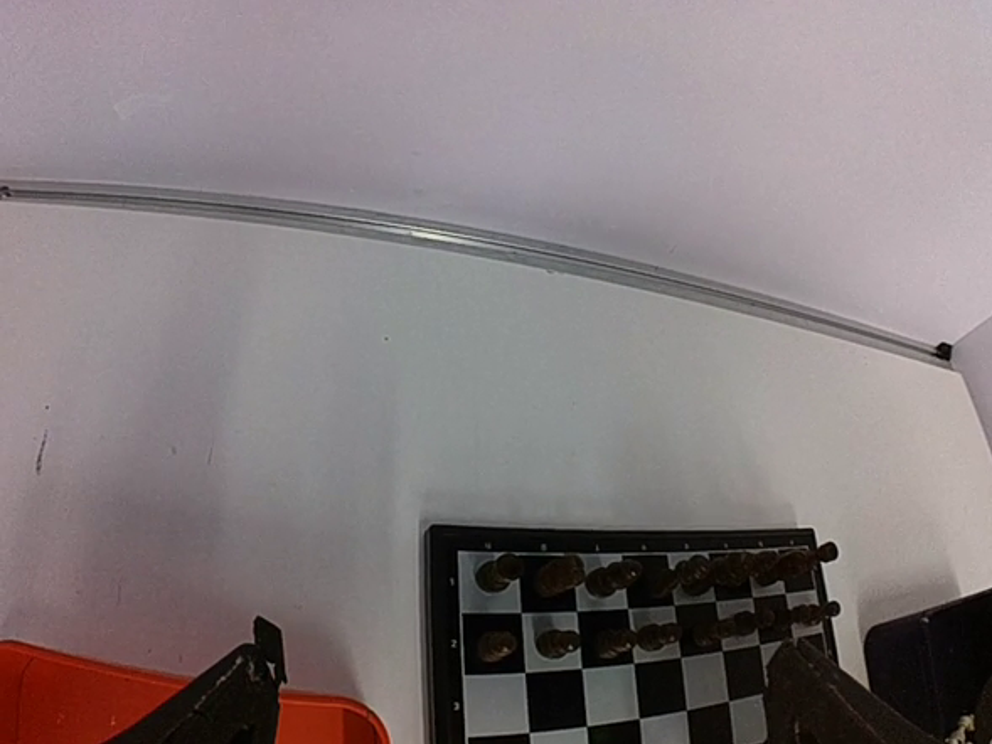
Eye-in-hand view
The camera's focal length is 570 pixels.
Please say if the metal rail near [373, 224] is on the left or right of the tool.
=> left
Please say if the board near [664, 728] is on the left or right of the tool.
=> right
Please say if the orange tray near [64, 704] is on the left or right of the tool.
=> left
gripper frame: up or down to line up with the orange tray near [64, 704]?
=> down
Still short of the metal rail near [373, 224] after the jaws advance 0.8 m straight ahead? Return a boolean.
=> false
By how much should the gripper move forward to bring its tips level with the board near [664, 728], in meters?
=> 0.105
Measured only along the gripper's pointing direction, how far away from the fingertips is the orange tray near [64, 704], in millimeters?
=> 40
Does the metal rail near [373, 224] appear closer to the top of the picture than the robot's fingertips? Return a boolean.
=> true
